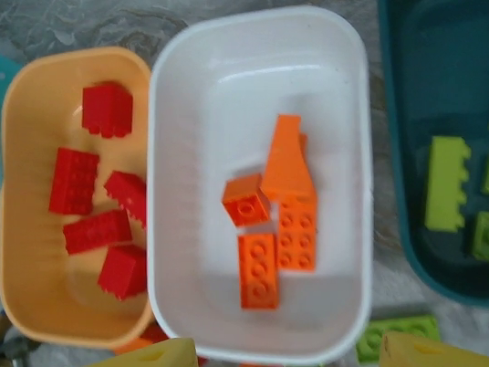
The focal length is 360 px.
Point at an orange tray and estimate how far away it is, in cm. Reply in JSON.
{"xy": [52, 297], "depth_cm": 34.3}
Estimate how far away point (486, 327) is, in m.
0.265
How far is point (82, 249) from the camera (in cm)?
34.4
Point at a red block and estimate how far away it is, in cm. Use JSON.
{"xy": [75, 172], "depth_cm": 34.0}
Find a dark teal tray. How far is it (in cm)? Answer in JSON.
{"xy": [445, 47], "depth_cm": 27.4}
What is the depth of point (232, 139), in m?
0.320
